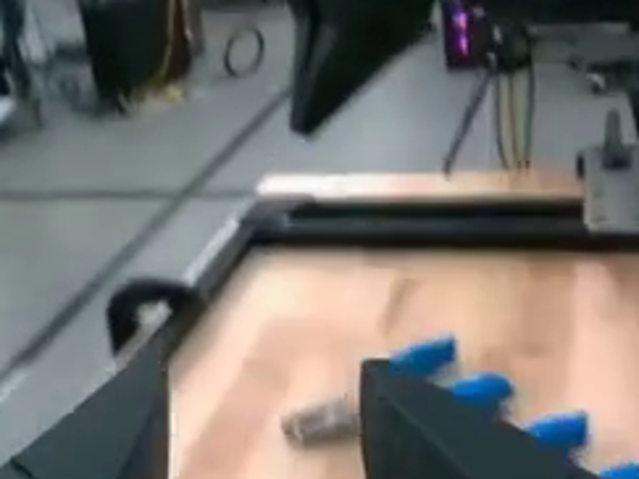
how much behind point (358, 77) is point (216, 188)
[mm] 2933 millimetres.
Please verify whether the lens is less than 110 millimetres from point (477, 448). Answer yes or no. Yes.
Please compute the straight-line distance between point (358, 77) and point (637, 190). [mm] 412 millimetres.
